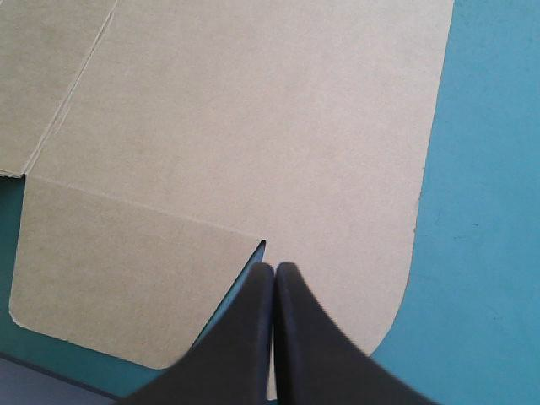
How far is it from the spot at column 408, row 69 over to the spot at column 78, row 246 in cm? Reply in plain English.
About 28.7 cm, straight-line.
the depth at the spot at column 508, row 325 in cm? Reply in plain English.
The camera is 27.9 cm from the spot at column 508, row 325.
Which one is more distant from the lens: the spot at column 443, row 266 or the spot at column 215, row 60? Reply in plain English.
The spot at column 215, row 60 lies farther out.
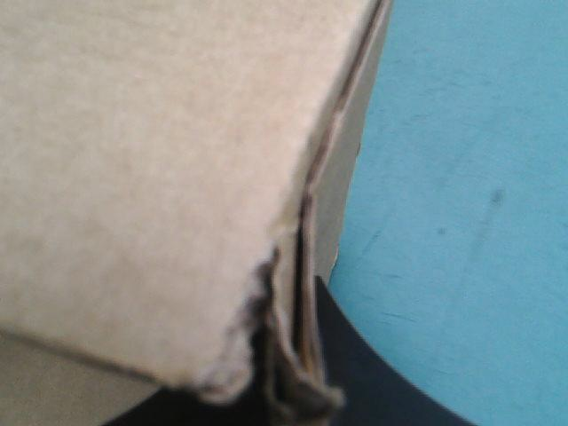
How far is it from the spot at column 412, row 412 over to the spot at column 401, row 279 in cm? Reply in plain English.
About 19.6 cm, straight-line.
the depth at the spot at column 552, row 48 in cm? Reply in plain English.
The camera is 28.4 cm from the spot at column 552, row 48.
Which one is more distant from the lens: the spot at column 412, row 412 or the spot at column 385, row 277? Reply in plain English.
The spot at column 385, row 277 lies farther out.
